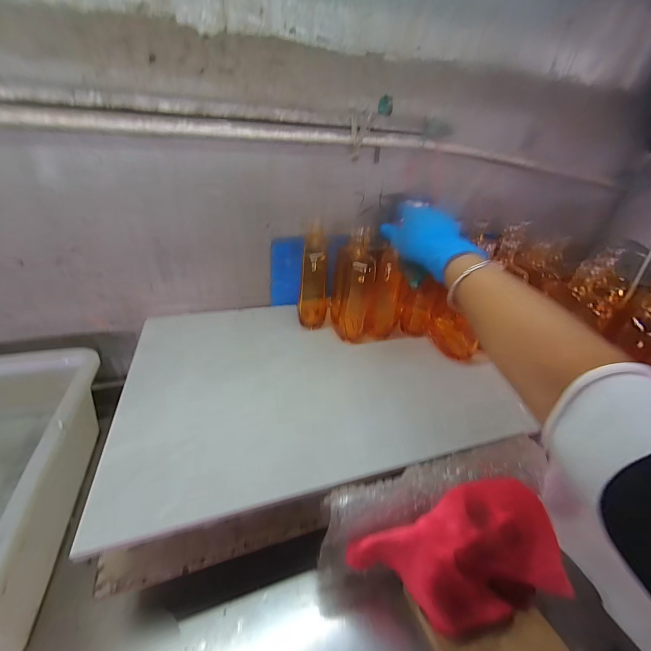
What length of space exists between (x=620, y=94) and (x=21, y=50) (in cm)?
118.9

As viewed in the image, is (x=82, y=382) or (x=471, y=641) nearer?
(x=471, y=641)

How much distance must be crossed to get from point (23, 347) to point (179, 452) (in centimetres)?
41.2

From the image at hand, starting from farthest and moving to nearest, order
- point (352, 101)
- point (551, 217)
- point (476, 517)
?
point (551, 217) > point (352, 101) > point (476, 517)

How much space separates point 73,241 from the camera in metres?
0.468

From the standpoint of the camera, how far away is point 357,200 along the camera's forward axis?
57.9 centimetres

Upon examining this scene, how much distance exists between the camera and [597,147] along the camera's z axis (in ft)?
2.750

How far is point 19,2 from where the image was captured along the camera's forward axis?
14.33 inches

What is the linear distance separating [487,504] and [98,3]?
0.760 metres

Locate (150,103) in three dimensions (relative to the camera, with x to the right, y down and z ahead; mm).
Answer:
(-232, -293, 397)

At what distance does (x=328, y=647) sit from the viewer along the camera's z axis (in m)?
0.309

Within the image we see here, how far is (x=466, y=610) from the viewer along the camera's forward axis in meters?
0.303

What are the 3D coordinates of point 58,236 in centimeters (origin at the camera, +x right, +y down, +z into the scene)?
(-40.6, -13.6, 45.7)

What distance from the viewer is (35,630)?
12.74 inches

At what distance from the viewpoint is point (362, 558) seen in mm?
315

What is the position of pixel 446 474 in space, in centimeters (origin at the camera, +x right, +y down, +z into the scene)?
(13.6, 16.8, 33.7)

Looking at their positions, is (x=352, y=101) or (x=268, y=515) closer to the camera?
(x=268, y=515)

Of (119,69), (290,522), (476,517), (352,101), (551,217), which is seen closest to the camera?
(476,517)

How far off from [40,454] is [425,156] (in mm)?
716

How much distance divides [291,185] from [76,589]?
2.059 ft

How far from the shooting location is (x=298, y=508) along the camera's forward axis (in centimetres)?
37.2

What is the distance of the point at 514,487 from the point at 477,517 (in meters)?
0.056
